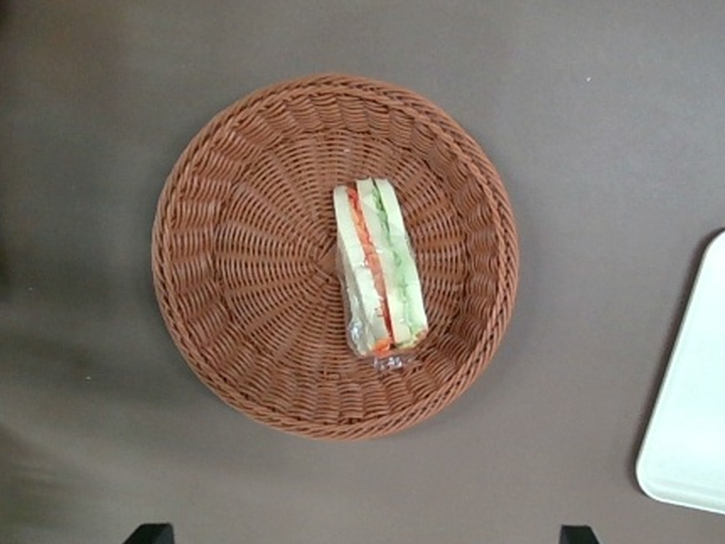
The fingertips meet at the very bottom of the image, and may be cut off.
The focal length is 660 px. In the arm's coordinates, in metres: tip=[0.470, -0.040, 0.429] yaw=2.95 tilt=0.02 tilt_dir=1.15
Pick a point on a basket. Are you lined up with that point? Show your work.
Basket: at (223, 275)
Where the gripper would land: (403, 317)
Error right in the picture ~ -0.160 m
Error up in the picture ~ 0.021 m
Picture right, in the arm's axes = (cos(yaw), sin(yaw)) = (cos(2.95), sin(2.95)) = (-0.982, 0.190)
Picture up, in the arm's axes = (-sin(yaw), cos(yaw)) = (-0.190, -0.982)
Move = error right * picture right + error up * picture up = -0.160 * (-0.982, 0.190) + 0.021 * (-0.190, -0.982) = (0.153, -0.051) m
Target = tip + move = (0.470, -0.040) + (0.153, -0.051) = (0.623, -0.091) m
Length of the move = sqrt(0.153**2 + (-0.051)**2) = 0.161 m
Lined up (within 0.02 m)? 0.161 >= 0.02, so no
